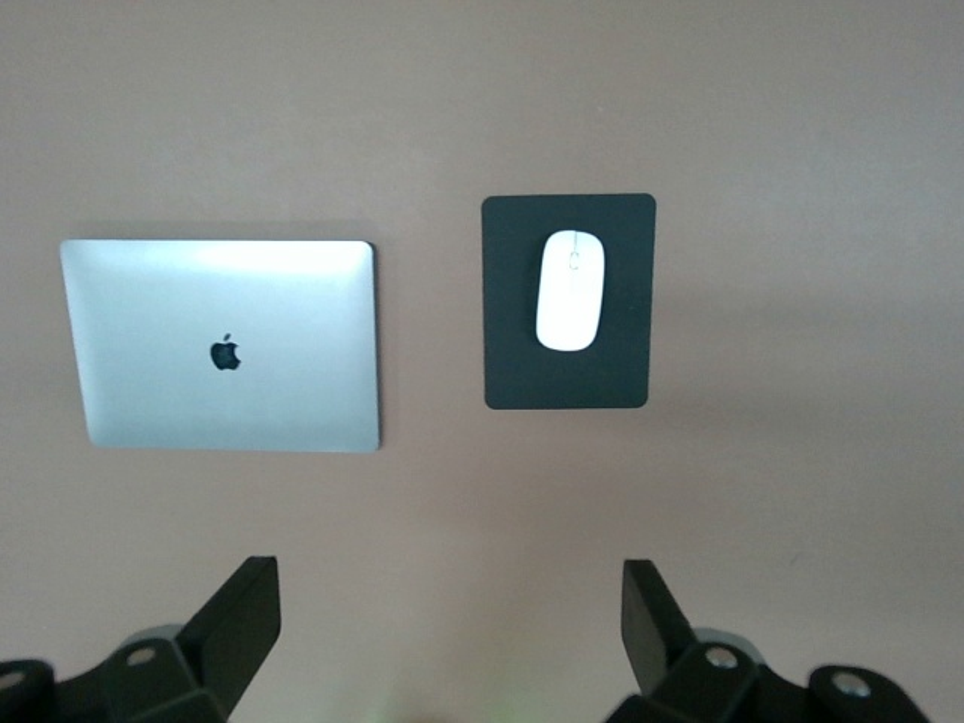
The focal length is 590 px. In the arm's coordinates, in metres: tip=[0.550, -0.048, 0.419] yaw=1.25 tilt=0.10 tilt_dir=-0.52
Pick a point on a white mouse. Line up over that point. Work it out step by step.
White mouse: at (574, 259)
Going straight down, the gripper lands at: (485, 350)
Offset right in the image ≈ 0.085 m
Offset up in the image ≈ 0.088 m
Image right, in the arm's axes = (cos(yaw), sin(yaw)) = (cos(1.25), sin(1.25)) = (0.315, 0.949)
Image up, in the arm's axes = (-sin(yaw), cos(yaw)) = (-0.949, 0.315)
Move = offset right × image right + offset up × image up = 0.085 × (0.315, 0.949) + 0.088 × (-0.949, 0.315) = (-0.057, 0.108) m
Goal = tip + move = (0.550, -0.048) + (-0.057, 0.108) = (0.493, 0.060) m
Length of the move = √((-0.057)² + 0.108²) = 0.122 m
Lined up to begin with (within 0.02 m)? 0.122 ≥ 0.02, so no
